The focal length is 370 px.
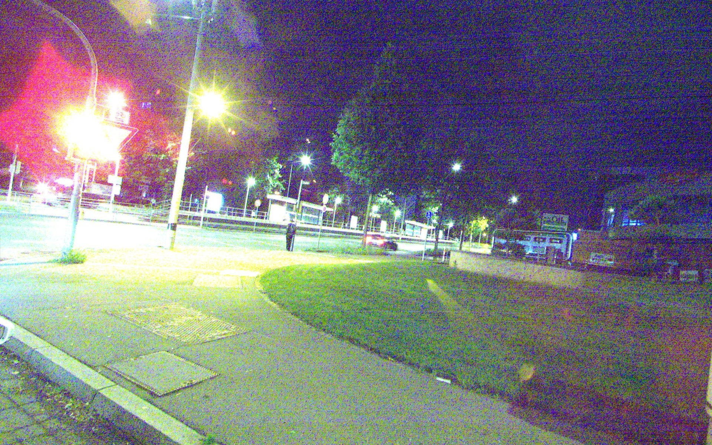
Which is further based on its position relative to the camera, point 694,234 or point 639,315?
point 694,234

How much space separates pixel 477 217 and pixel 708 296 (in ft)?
125

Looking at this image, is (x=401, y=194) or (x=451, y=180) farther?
(x=451, y=180)

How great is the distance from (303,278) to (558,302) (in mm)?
5115

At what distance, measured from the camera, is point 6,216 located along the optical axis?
684 inches

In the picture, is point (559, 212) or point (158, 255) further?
point (559, 212)

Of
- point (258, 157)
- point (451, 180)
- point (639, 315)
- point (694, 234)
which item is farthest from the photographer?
point (258, 157)

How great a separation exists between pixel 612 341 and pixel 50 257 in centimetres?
1170

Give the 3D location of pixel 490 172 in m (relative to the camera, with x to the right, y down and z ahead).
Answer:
(15.70, -6.86, 43.31)

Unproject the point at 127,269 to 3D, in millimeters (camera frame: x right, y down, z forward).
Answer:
(-5182, 808, 8225)

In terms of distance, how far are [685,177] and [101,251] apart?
53.6 m

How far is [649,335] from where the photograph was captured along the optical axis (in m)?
5.13

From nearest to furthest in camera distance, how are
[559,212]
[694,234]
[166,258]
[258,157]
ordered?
[166,258] < [694,234] < [258,157] < [559,212]

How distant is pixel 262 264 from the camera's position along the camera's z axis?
11488mm

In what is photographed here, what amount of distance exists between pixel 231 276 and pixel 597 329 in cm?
744

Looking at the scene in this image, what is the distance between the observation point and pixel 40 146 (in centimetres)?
4134

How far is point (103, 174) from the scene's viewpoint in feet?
148

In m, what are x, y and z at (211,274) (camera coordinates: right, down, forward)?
(-3.49, 0.96, 8.76)

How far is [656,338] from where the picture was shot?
199 inches

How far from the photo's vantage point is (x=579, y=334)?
502cm

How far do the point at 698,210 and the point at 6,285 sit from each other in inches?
3396

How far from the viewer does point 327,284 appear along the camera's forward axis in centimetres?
742

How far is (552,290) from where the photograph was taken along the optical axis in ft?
21.7
